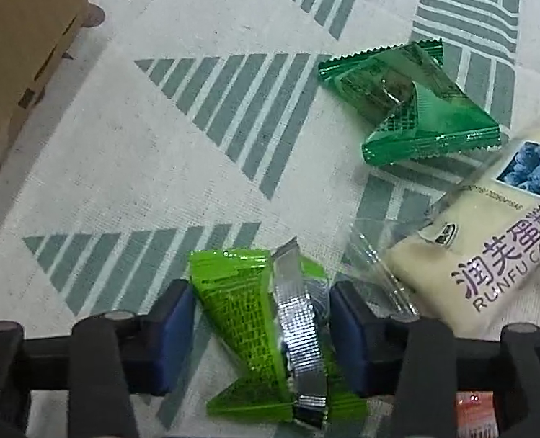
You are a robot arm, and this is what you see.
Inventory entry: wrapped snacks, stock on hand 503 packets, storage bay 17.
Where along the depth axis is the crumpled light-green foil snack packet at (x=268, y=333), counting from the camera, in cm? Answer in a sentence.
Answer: The camera sees the crumpled light-green foil snack packet at (x=268, y=333) at a depth of 13.7 centimeters.
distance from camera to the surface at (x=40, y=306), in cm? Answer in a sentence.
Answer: The z-distance from the camera to the surface at (x=40, y=306) is 15.8 centimeters.
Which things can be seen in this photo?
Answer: There are two green wrapped packets, a cream packet with printed lettering, part of a red item, part of a brown cardboard-like object, a patterned cloth and black gripper fingers.
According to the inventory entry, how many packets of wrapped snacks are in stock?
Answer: The entry lists 503 packets in stock.
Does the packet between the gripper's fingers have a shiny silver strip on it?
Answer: Yes, it does
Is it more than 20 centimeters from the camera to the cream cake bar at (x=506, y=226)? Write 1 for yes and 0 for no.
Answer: 0
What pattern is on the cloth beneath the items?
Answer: Striped grey-green triangles
